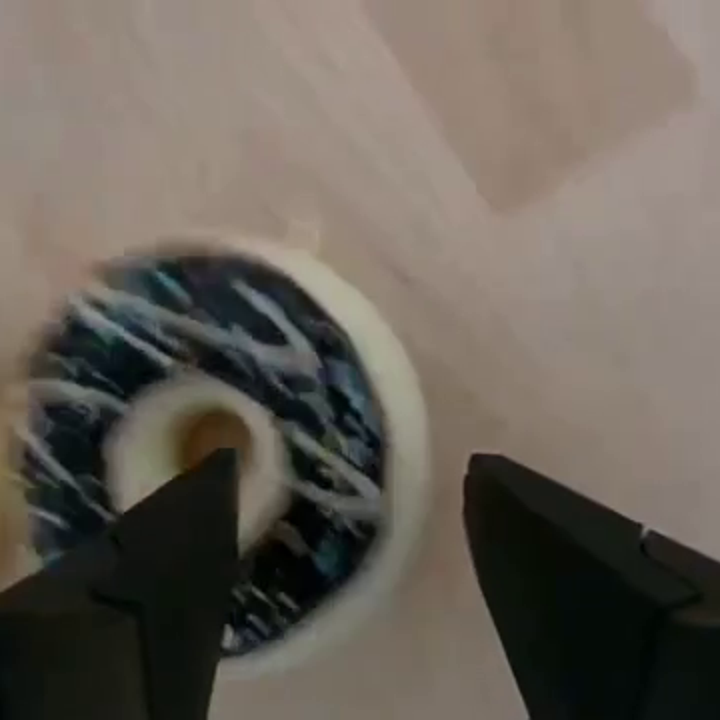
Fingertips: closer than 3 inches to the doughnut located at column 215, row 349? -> yes
